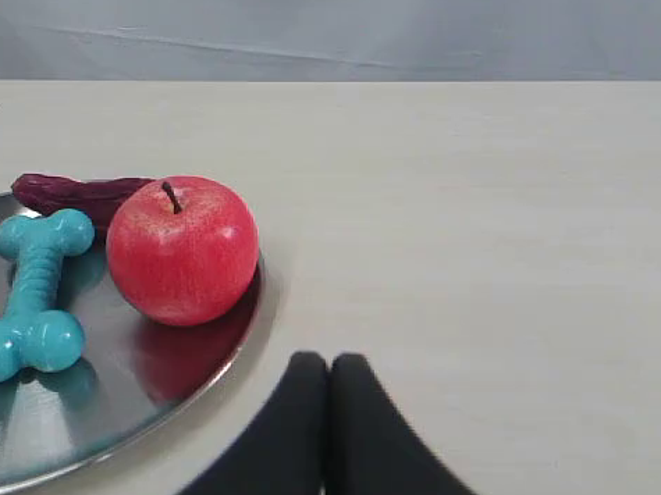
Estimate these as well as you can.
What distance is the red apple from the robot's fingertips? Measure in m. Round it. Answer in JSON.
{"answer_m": 0.24}

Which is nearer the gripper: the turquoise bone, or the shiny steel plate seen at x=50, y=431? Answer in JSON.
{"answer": "shiny steel plate"}

